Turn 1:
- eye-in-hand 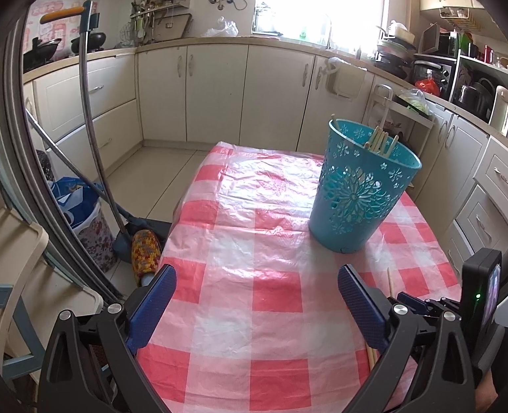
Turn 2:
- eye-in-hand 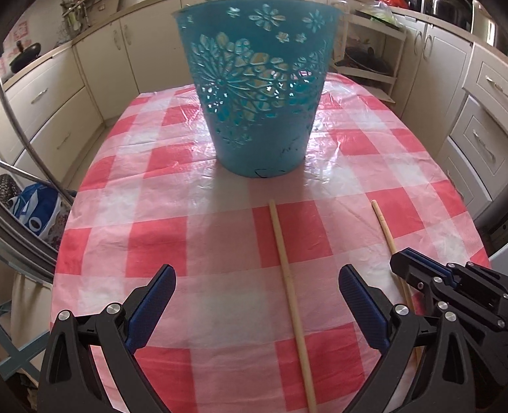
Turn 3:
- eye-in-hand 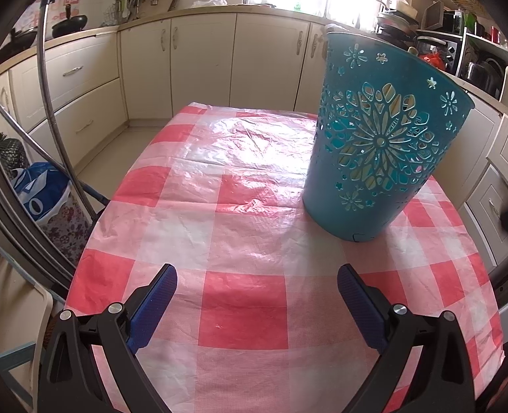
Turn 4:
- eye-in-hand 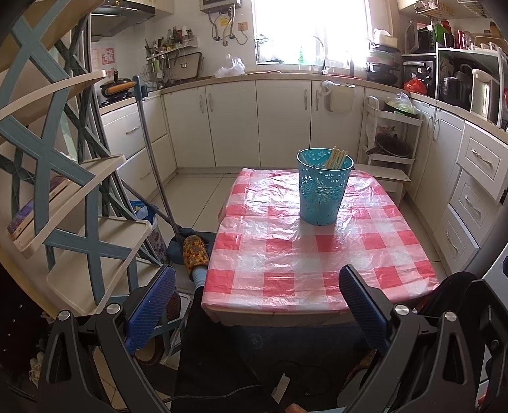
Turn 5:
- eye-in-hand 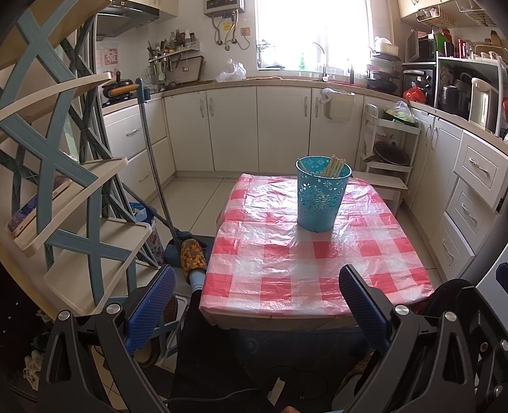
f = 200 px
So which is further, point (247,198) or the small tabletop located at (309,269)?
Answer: Point (247,198)
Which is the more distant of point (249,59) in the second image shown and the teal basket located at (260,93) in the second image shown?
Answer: The teal basket located at (260,93) in the second image shown
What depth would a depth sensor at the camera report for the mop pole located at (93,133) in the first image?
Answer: 0.327 metres
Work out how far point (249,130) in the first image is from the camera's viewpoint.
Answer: 1.220 metres
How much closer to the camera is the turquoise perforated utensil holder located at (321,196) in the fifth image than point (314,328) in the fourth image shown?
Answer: 0.203 metres
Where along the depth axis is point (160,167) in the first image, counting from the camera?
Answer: 1.171 metres
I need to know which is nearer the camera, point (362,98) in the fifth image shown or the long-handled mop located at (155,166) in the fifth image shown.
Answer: The long-handled mop located at (155,166) in the fifth image shown
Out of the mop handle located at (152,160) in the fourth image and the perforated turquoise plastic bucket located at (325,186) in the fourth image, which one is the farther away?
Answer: The mop handle
